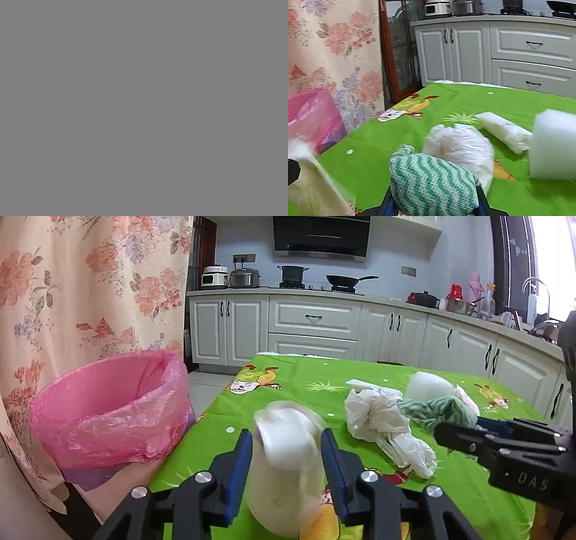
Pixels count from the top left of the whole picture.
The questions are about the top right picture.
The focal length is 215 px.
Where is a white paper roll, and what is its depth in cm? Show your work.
Position in the image: (504, 126)
Endpoints: (496, 138), (510, 121)
Span in pixels = sqrt((510 - 496)**2 + (138 - 121)**2) = 22 px
Real span ~ 3.0 cm
Distance from the camera = focal length * real span / span in pixels = 215 * 3.0 / 22 = 29.3 cm
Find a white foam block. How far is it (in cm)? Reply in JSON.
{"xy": [559, 148], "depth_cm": 19.8}
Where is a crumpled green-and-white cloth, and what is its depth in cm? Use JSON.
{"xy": [432, 188], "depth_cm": 10.3}
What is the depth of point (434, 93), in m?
0.512
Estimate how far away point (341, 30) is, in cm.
59.5
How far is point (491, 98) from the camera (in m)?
0.444
